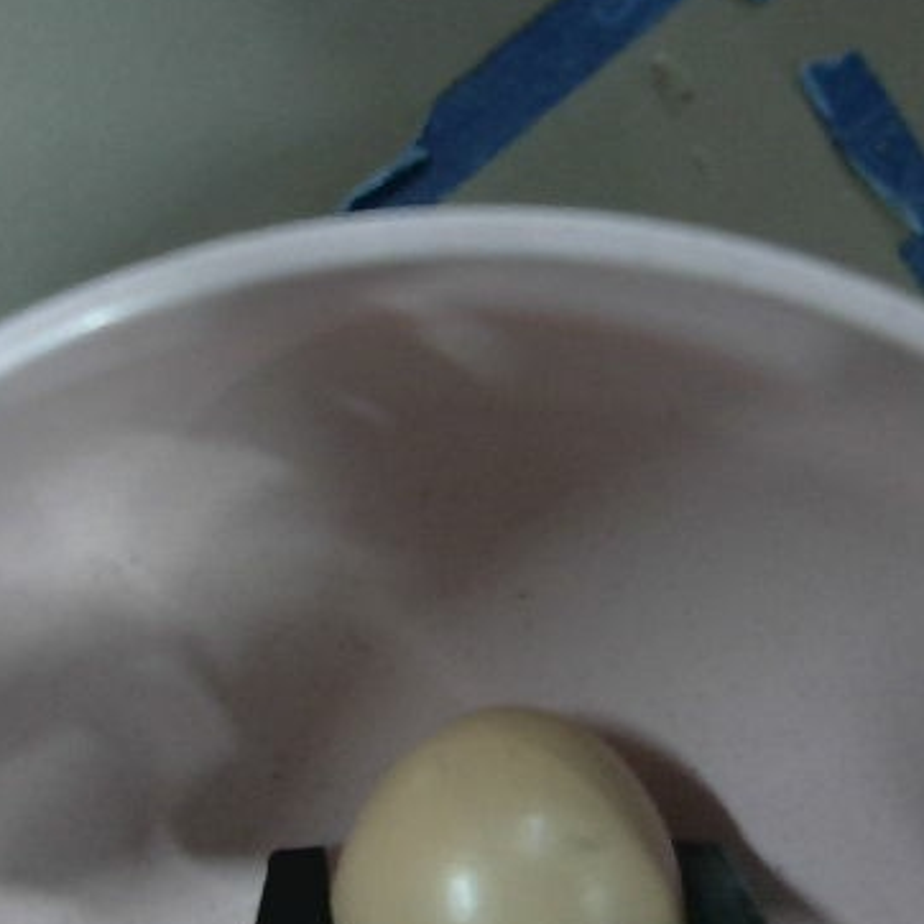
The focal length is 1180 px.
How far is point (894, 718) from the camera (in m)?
0.14
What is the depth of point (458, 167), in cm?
14.6
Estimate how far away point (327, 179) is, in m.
0.15
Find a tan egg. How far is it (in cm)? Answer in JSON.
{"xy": [514, 915], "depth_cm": 12.5}
